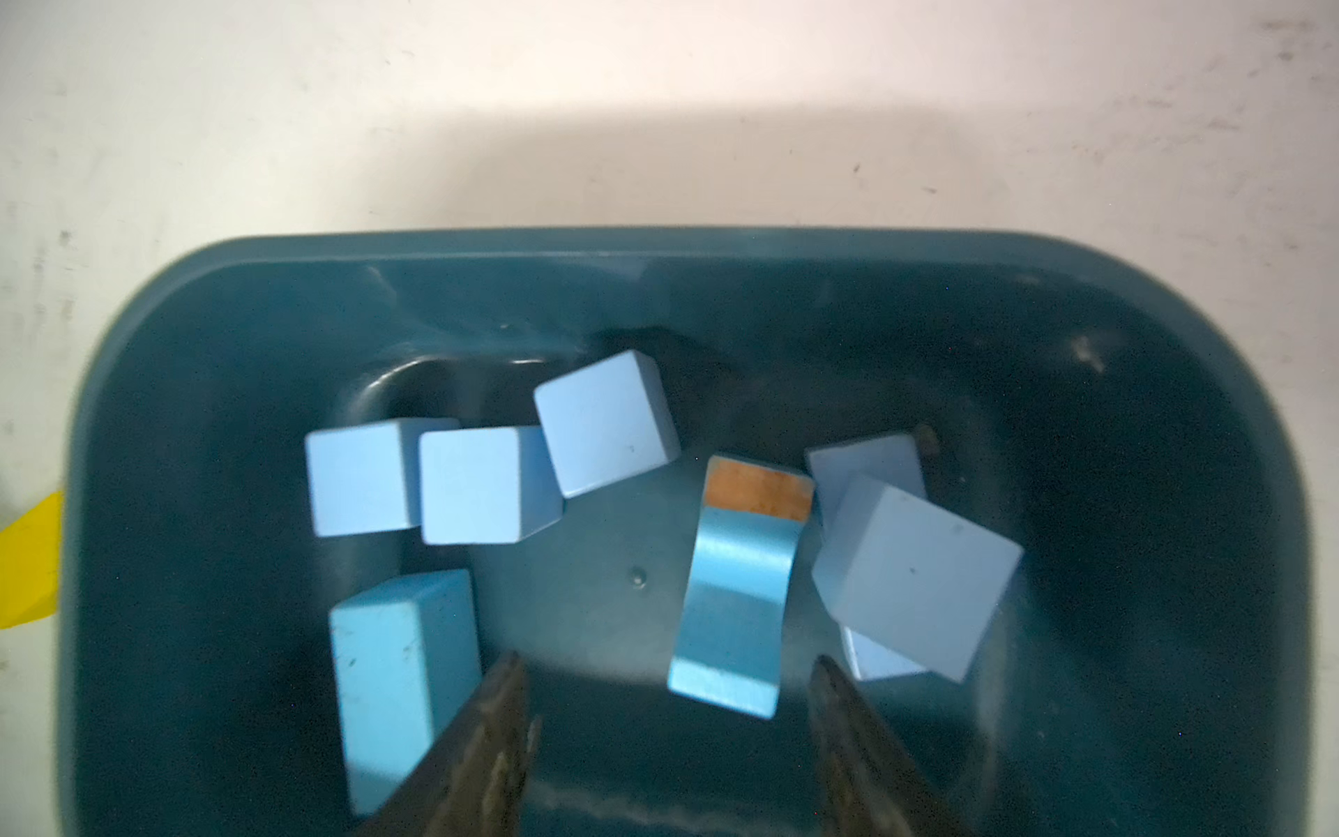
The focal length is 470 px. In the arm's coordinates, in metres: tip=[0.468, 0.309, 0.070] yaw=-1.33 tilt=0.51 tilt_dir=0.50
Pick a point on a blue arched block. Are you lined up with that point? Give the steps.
Blue arched block: at (740, 579)
Going straight down, the gripper lands at: (689, 625)
Gap right in the picture ≈ 0.013 m
Gap up in the picture ≈ 0.010 m
Picture right, in the arm's axes = (cos(yaw), sin(yaw)) = (cos(-1.33), sin(-1.33)) = (0.238, -0.971)
Picture up, in the arm's axes = (-sin(yaw), cos(yaw)) = (0.971, 0.238)
Move = gap right * picture right + gap up * picture up = 0.013 * (0.238, -0.971) + 0.010 * (0.971, 0.238) = (0.013, -0.010) m
Target = tip + move = (0.468, 0.309) + (0.013, -0.010) = (0.481, 0.299) m
Distance to move = sqrt(0.013^2 + (-0.010)^2) = 0.016 m
Lined up (within 0.02 m)? 0.016 < 0.02, so yes
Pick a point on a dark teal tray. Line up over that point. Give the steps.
Dark teal tray: at (653, 246)
Going straight down, the gripper lands at: (689, 625)
Gap right in the picture ≈ -0.003 m
Gap up in the picture ≈ 0.080 m
Picture right, in the arm's axes = (cos(yaw), sin(yaw)) = (cos(-1.33), sin(-1.33)) = (0.238, -0.971)
Picture up, in the arm's axes = (-sin(yaw), cos(yaw)) = (0.971, 0.238)
Move = gap right * picture right + gap up * picture up = -0.003 * (0.238, -0.971) + 0.080 * (0.971, 0.238) = (0.077, 0.022) m
Target = tip + move = (0.468, 0.309) + (0.077, 0.022) = (0.545, 0.331) m
Distance to move = sqrt(0.077^2 + 0.022^2) = 0.080 m
Lined up before moving (within 0.02 m)? 0.080 >= 0.02, so no
